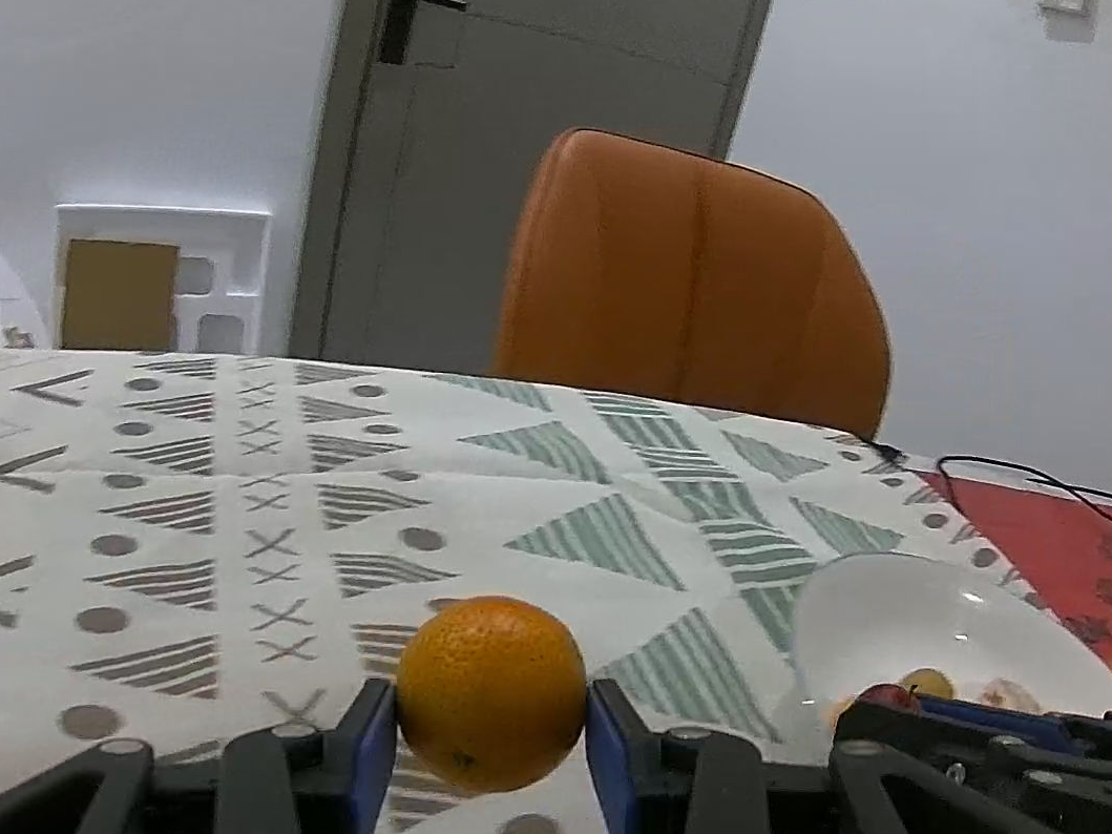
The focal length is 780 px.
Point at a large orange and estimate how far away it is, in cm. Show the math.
Location: (492, 675)
Edge pixels: (490, 597), (490, 791)
Size in the image = 791 - 597 = 194 px
Actual size ~ 3.8 cm
Distance = focal length * actual size / size in the image = 780 * 3.8 / 194 = 15.3 cm
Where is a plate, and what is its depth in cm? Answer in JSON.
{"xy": [872, 619], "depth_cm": 31.0}
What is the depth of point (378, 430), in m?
0.400
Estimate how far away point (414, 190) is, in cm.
153.5
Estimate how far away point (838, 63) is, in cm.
123.5
